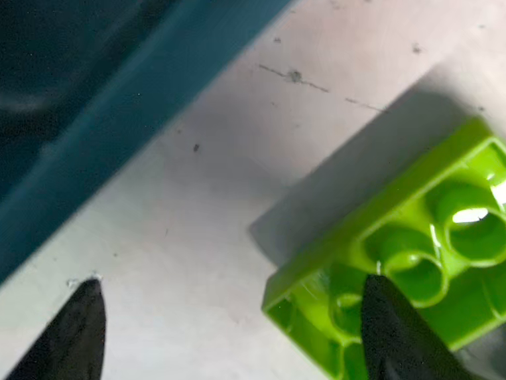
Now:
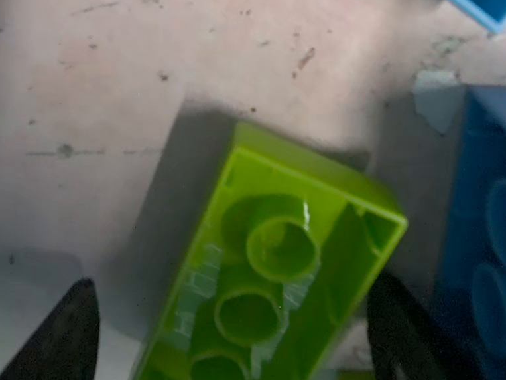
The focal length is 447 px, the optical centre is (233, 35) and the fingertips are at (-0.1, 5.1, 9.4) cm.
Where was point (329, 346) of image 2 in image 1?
[478, 332]
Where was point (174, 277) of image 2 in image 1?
[342, 222]
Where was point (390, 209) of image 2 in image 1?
out of view
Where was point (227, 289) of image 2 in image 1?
[406, 248]
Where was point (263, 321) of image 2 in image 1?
[426, 288]
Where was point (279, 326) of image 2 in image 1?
[435, 298]
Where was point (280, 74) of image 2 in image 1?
out of view
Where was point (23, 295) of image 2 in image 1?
[190, 180]
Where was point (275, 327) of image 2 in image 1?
[432, 297]
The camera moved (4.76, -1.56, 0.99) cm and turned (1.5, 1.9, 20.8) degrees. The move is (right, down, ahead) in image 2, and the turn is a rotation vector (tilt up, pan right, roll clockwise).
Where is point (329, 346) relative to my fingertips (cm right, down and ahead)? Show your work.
Match in image 1: (478, 332)
Lens distortion: small
Without the rotation = (478, 332) rotated by (-1.5, -1.9, -20.8) degrees = (553, 238)
Parallax in x = 553 − 329 = 224 px
Pixels from centre = 553 − 233 = 320 px
Depth = (focal length × move right − pixels from centre × move ahead) / parallax = (447 × 4.76 − 320 × 0.99) / 224 = (2127.72 − 316.8) / 224 = 1810.92 / 224 = 8.1 cm
Right of the camera ≈ 1.8 cm
Down from the camera ≈ 5.2 cm
From the fingertips = (right, down, depth) − fingertips = (1.8, 5.2, 8.1) − (-0.1, 5.1, 9.4) = (1.9, 0.1, -1.3) cm
Would closing now pinch that exact spot? yes
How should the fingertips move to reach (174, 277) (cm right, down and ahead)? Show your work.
Match in image 1: (342, 222)
Lens distortion: small
Without the rotation = (342, 222) rotated by (-1.5, -1.9, -20.8) degrees = (389, 185)
Parallax in x = 389 − 174 = 215 px
Pixels from centre = 389 − 233 = 156 px
Depth = (focal length × move right − pixels from centre × move ahead) / parallax = (447 × 4.76 − 156 × 0.99) / 215 = (2127.72 − 154.44) / 215 = 1973.28 / 215 = 9.2 cm
Right of the camera ≈ -1.2 cm
Down from the camera ≈ 4.6 cm
From the fingertips = (right, down, depth) − fingertips = (-1.2, 4.6, 9.2) − (-0.1, 5.1, 9.4) = (-1.1, -0.5, -0.2) cm
Would closing now pinch that exact spot? yes
